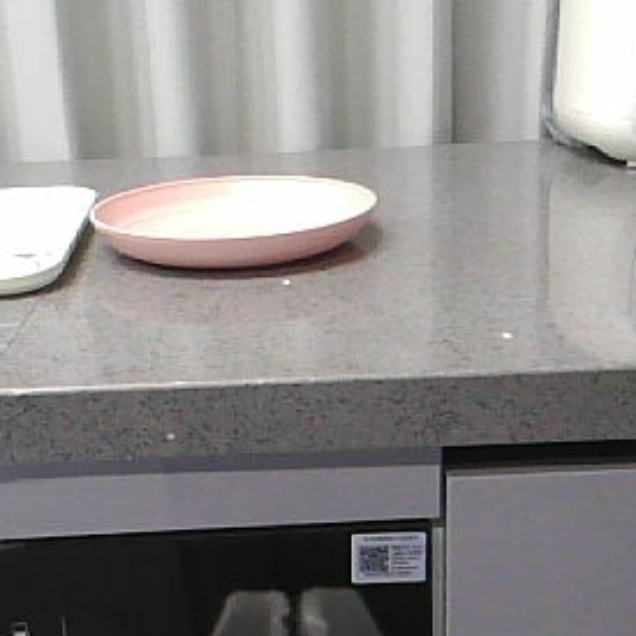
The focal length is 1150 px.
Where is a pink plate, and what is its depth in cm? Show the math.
Position in the image: (232, 218)
Endpoints: (93, 222), (364, 222)
Size in pixels = 364 - 93 = 271 px
Actual size ≈ 18.4 cm
Distance from the camera = focal length × actual size / size in pixels = 1150 × 18.4 / 271 = 78.1 cm
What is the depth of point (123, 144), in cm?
116.3
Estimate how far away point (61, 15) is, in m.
1.095
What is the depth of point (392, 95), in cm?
115.3
